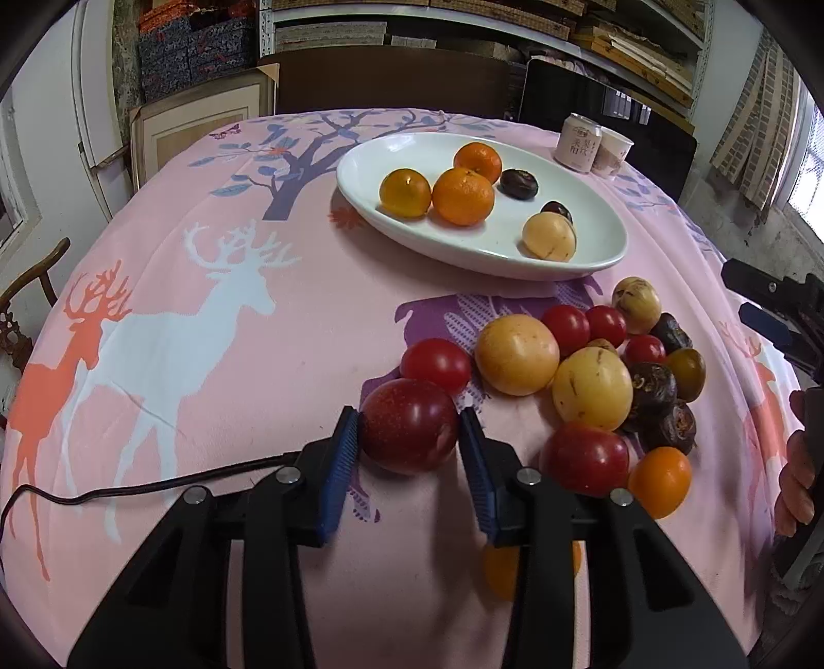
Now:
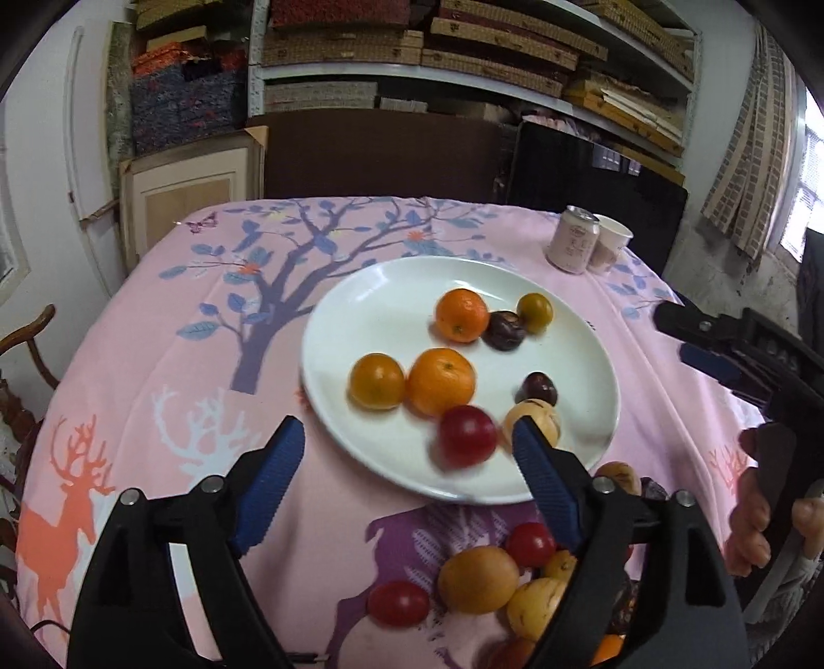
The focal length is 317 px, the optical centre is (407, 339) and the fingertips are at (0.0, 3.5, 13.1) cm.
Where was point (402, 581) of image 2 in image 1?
[439, 340]
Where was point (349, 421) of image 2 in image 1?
[380, 221]
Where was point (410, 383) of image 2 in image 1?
[436, 191]
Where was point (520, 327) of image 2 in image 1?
[533, 180]
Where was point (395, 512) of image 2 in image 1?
[423, 298]
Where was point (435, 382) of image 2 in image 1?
[459, 189]
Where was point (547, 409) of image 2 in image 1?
[564, 219]
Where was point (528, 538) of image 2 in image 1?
[562, 316]
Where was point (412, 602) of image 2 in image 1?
[450, 364]
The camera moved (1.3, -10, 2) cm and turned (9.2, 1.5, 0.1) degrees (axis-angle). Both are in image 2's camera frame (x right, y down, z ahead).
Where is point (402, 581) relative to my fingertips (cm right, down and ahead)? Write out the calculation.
In image 1: (439, 340)
Lens distortion: too large to triangulate
Depth by eye ≈ 12.7 cm
Right of the camera ≈ -0.3 cm
Down from the camera ≈ 12.4 cm
From the fingertips = (right, down, depth) - fingertips = (-0.3, 12.4, 12.7) - (0.0, 3.5, 13.1) = (-0.3, 8.9, -0.4) cm
If I closed now, would that point be between the fingertips? no
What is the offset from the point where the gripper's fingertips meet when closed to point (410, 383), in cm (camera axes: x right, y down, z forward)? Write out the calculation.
In image 1: (436, 191)
Lens distortion: too large to triangulate
Depth by eye ≈ 20.5 cm
Right of the camera = (x - centre x) · depth / focal length = (410 - 407) · 20.5 / 317 = 0.2 cm
Down from the camera = (y - centre y) · depth / focal length = (383 - 339) · 20.5 / 317 = 2.8 cm
From the fingertips = (right, down, depth) - fingertips = (0.2, 2.8, 20.5) - (0.0, 3.5, 13.1) = (0.2, -0.7, 7.4) cm
If I closed now, would that point be between the fingertips? no
